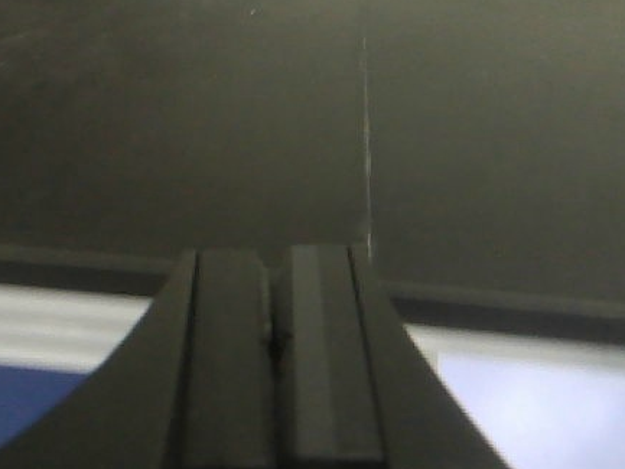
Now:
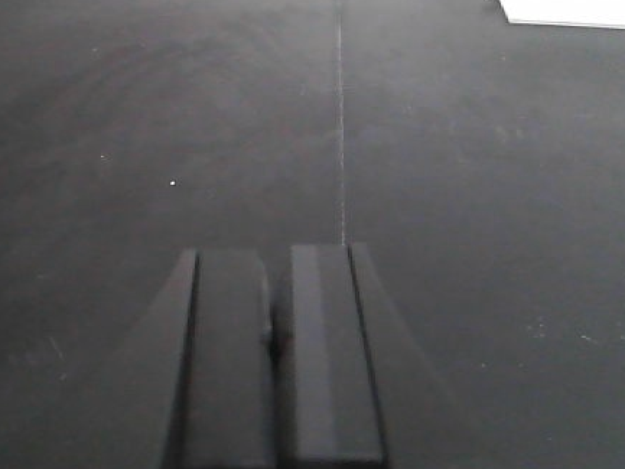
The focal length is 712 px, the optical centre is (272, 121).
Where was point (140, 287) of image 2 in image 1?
[237, 55]
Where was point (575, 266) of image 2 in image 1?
[509, 51]
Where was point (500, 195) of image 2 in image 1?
[467, 20]
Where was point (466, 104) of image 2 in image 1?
out of view
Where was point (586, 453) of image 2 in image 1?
[498, 116]
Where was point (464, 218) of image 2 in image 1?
[441, 30]
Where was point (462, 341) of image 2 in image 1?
[433, 78]
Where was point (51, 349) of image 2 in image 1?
[189, 76]
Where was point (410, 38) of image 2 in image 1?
out of view
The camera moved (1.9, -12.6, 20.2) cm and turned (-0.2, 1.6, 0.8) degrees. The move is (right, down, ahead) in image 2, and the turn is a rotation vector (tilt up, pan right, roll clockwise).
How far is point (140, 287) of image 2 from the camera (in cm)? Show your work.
Same point in image 1: (237, 55)
Lens distortion: small
Without the rotation = (237, 55) rotated by (0.2, -1.6, -0.8) degrees = (216, 53)
Shift in y = 53 - 287 = -234 px
Pixels from centre = 53 - 121 = -68 px
Depth = (focal length * move down - pixels from centre * move ahead) / shift = (712 * (-12.6) - (-68) * 20.2) / (-234) = (-8971.2 - (-1373.6)) / (-234) = -7597.6 / (-234) = 32.5 cm
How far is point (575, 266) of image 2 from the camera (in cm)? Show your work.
Same point in image 1: (509, 51)
Lens distortion: small
Without the rotation = (509, 51) rotated by (0.2, -1.6, -0.8) degrees = (486, 46)
Shift in y = 46 - 266 = -220 px
Pixels from centre = 46 - 121 = -75 px
Depth = (focal length * move down - pixels from centre * move ahead) / shift = (712 * (-12.6) - (-75) * 20.2) / (-220) = (-8971.2 - (-1515)) / (-220) = -7456.2 / (-220) = 33.9 cm
